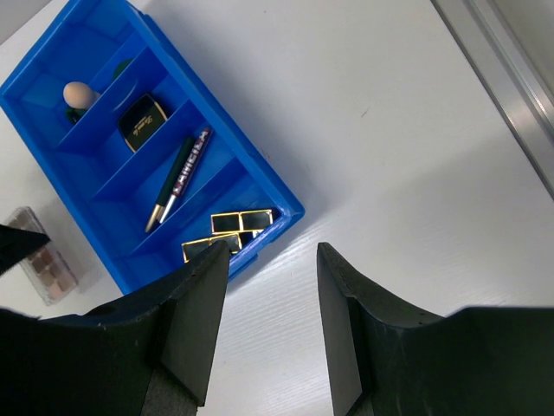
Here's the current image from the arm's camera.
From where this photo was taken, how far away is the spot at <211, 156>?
About 0.411 meters

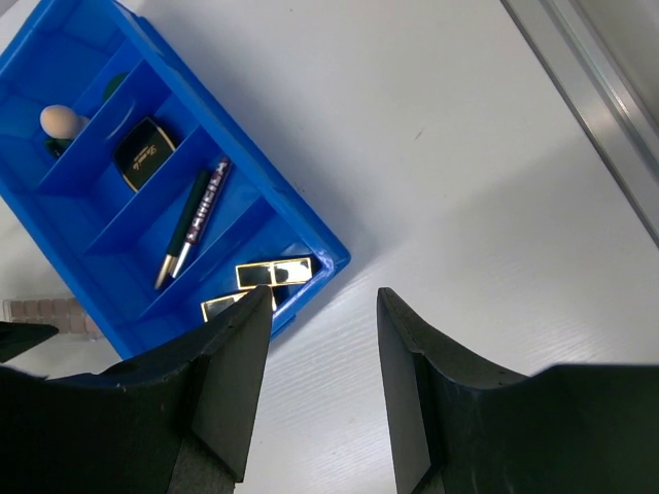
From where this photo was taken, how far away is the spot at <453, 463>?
About 0.061 meters

